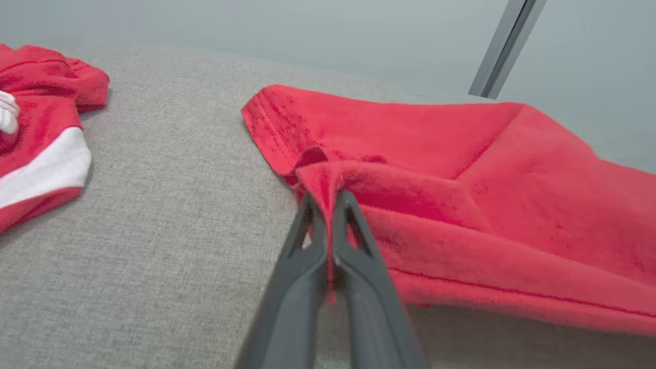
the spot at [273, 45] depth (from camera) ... 26in
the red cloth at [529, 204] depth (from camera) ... 8in
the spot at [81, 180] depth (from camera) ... 8in
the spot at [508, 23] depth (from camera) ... 25in
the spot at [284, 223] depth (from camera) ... 8in
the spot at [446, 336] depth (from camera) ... 7in
